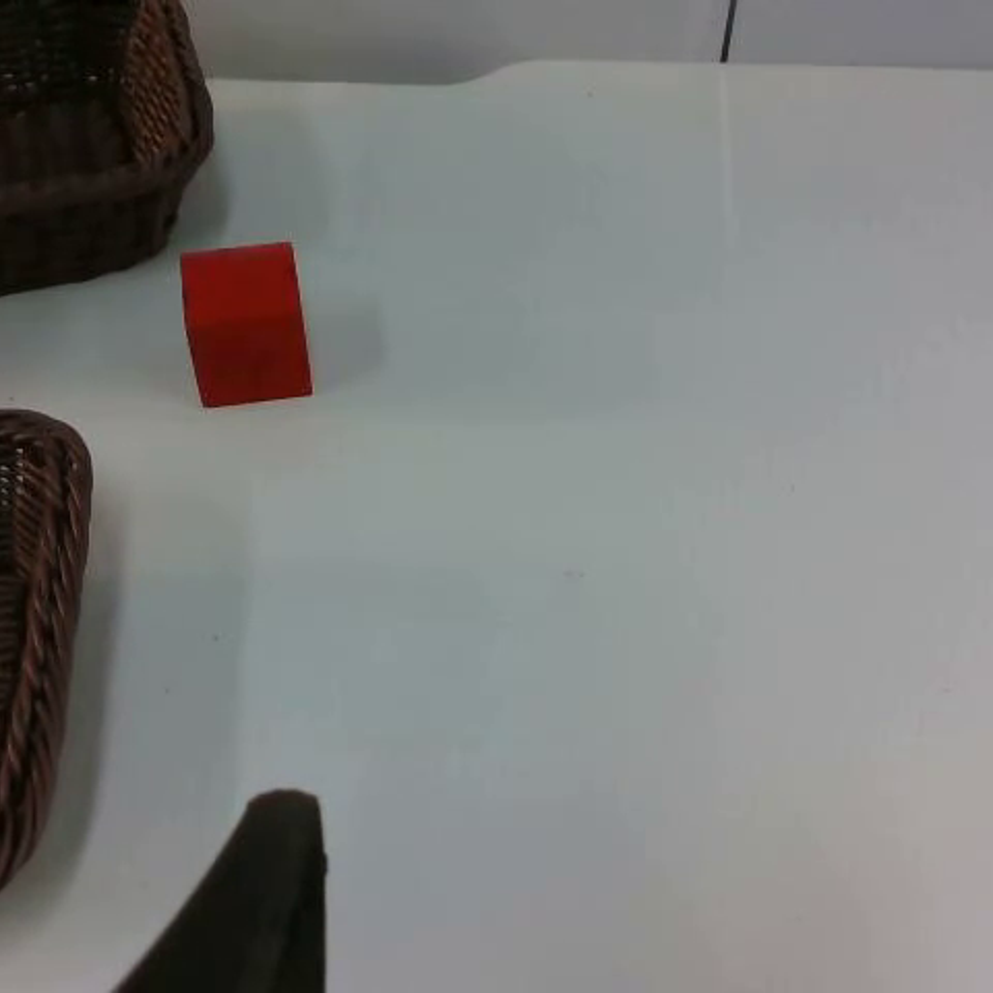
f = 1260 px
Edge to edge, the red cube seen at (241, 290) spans 4.9 centimetres.
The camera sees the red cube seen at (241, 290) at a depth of 53.4 centimetres.
